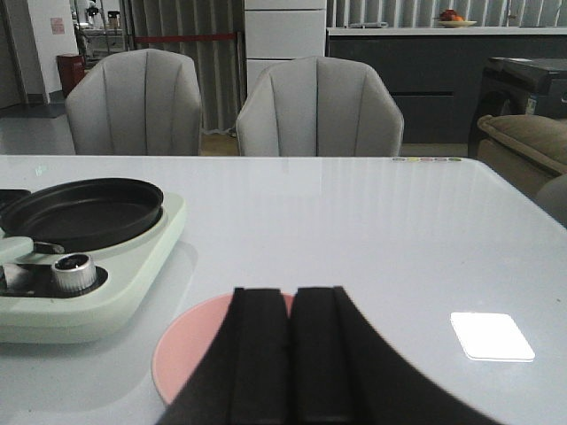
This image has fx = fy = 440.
Seen from the camera, the point at <97, 70> lies at a depth of 1574 millimetres.
Seen from the camera, the point at <236, 336> lies at a depth of 95 millimetres.
Seen from the camera, the point at <478, 311> lies at a depth of 442 millimetres.
Seen from the camera, the point at <58, 186> lies at a depth of 546 millimetres.
